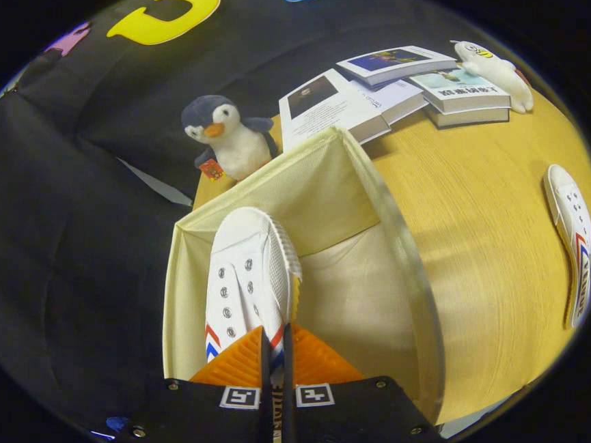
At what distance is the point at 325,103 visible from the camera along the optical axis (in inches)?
13.45

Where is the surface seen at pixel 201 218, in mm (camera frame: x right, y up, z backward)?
(-89, 5, -201)

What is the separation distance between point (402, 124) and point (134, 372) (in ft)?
3.48

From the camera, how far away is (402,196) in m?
0.29

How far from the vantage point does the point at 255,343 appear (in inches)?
4.25

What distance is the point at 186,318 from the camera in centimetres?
16.2

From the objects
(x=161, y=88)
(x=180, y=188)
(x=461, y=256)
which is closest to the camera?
(x=461, y=256)

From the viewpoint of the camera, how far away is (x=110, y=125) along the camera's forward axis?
0.55 m

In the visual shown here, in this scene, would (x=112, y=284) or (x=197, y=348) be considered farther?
(x=112, y=284)

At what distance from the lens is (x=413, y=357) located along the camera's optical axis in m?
0.18

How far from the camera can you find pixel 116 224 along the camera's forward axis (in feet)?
2.00

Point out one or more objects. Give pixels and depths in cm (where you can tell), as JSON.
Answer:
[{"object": "cream storage box", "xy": [324, 183], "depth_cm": 18.4}, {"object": "white sneaker", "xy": [249, 279], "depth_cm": 14.2}, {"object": "plush penguin", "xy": [229, 136], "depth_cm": 36.2}, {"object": "white plush toy", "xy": [495, 71]}]

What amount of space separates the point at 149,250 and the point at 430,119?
0.93 m

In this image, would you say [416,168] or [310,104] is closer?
[416,168]

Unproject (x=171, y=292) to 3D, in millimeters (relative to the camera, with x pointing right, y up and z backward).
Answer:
(-108, -70, -166)

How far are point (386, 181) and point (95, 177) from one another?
0.90 m

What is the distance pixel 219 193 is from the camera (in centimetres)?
53.0

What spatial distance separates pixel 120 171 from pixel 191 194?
38.0 centimetres
